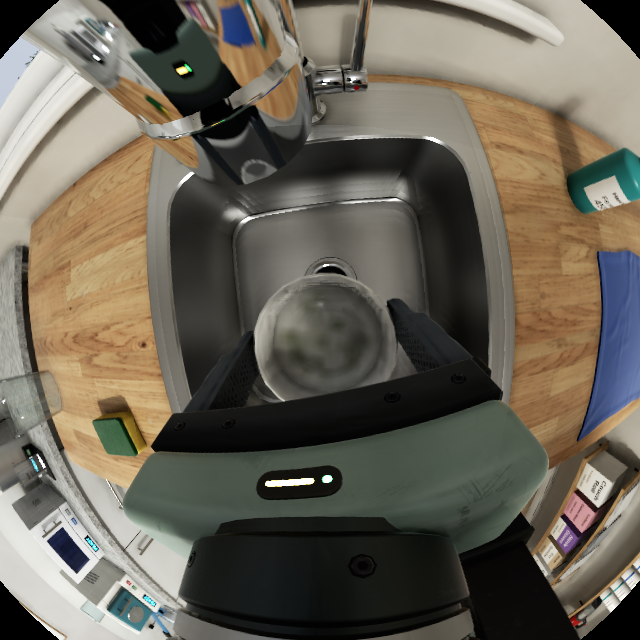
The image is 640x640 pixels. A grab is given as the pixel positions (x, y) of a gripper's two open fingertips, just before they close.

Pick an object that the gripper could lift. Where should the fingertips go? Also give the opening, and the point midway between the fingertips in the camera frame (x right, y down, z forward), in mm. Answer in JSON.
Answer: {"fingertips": [[116, 407], [143, 453]], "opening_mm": 82, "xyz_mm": [-296, 173, 280]}

